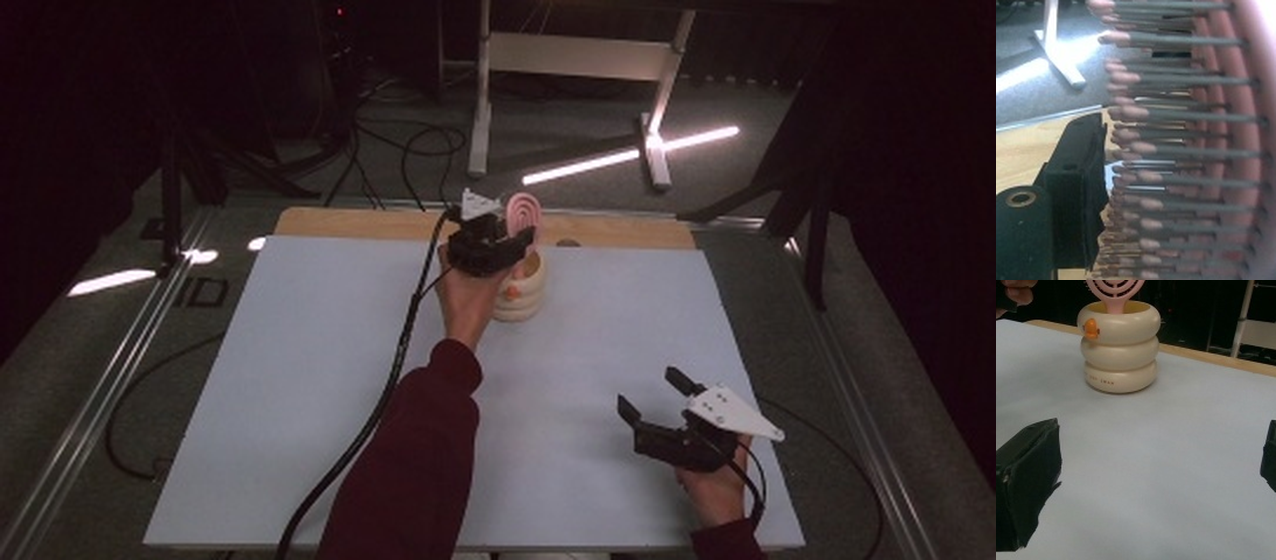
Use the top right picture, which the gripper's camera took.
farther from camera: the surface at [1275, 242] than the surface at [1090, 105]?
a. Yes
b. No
b.

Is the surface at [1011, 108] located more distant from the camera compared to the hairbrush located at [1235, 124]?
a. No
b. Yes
b.

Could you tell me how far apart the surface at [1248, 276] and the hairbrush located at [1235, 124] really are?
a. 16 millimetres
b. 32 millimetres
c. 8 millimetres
b.

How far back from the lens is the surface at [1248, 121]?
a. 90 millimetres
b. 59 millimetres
b.

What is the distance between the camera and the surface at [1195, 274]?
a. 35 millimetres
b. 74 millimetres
b.

